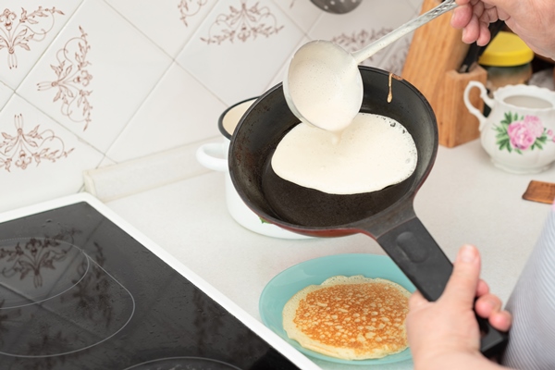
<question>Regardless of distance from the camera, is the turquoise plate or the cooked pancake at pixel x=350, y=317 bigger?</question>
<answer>The turquoise plate</answer>
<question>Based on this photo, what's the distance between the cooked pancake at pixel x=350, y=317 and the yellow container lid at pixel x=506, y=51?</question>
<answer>0.75 m</answer>
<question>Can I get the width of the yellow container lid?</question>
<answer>0.09 m</answer>
